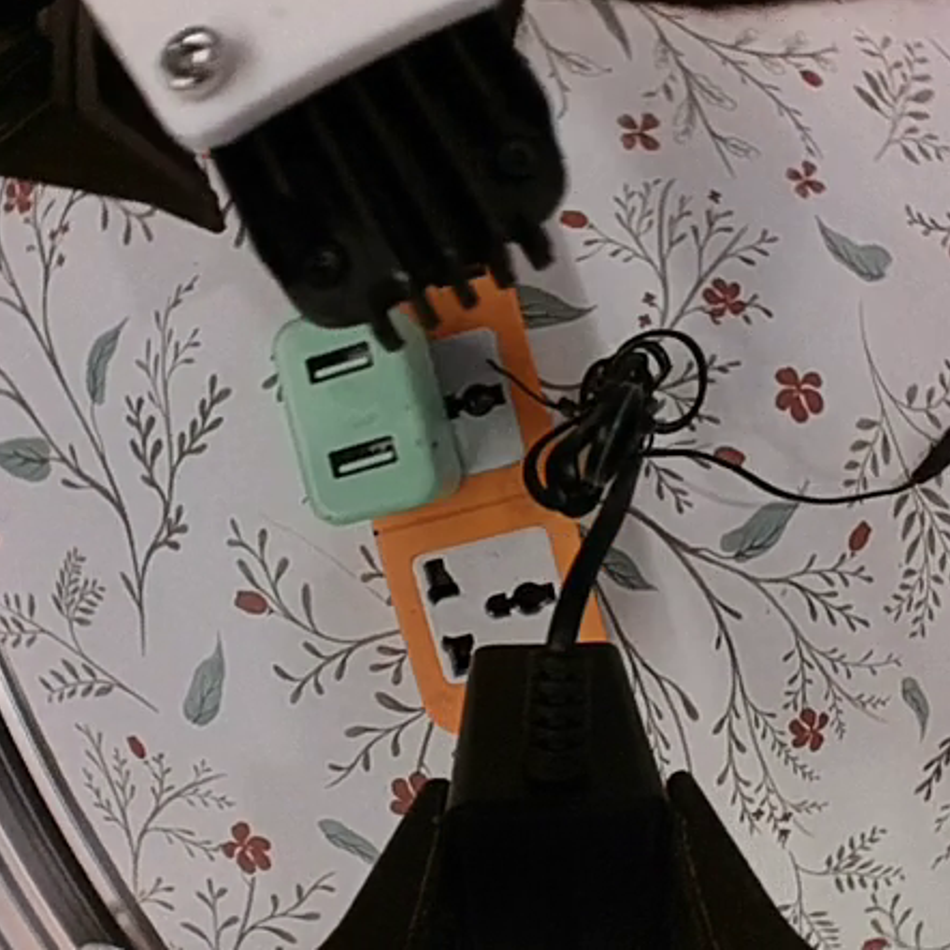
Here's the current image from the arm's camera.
Query: robot gripper, avoid the pale green USB adapter at (366, 411): which vertical image direction?
Result: down
Query: Which lateral direction should the end effector move to line up with the orange power strip at (491, 508)?
Result: left
Query: Holding the gripper in place, would the pale green USB adapter at (366, 411) need a rightward shift to come in line with it? Yes or no?
Result: Yes
